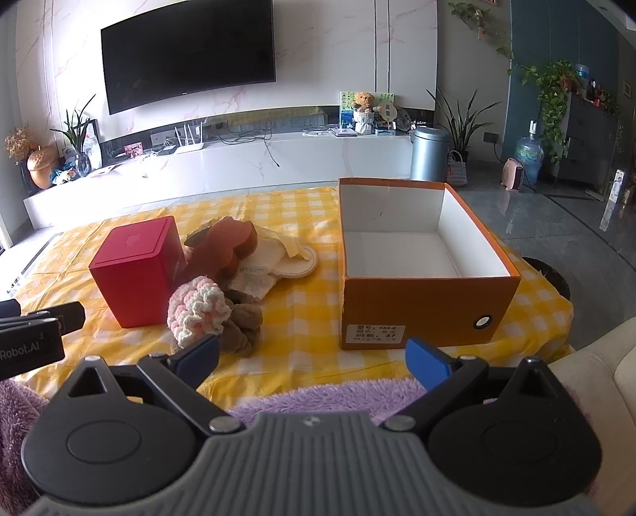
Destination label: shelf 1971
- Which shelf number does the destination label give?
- The label gives shelf number 1971.
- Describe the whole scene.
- A robot or gripper with black parts faces a covered table in a living room, where an open box, a red box and a small pile of soft items are laid out. Behind the table, a long white console with plants and small objects runs along a pale wall. To the right are a grey tiled floor, a bin, more plants and a dark cabinet.
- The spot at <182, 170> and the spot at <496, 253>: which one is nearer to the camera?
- the spot at <496, 253>
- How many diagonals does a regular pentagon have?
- A regular pentagon has five diagonals.
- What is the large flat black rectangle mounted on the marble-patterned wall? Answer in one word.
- Television
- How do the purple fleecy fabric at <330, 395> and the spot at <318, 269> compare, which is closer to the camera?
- the purple fleecy fabric at <330, 395>
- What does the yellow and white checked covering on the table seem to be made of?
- It seems to be made of cloth.
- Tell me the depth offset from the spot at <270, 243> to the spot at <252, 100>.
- about 74.0 cm
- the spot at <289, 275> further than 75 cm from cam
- nope
